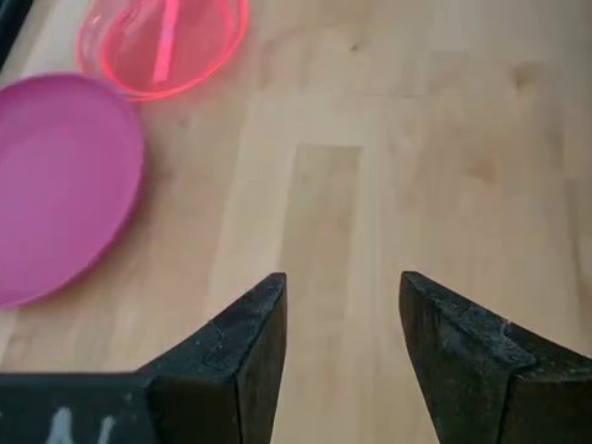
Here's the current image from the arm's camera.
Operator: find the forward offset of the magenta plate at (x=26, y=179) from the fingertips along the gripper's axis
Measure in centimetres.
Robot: 21.9 cm
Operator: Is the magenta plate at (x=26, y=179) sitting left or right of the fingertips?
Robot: Left
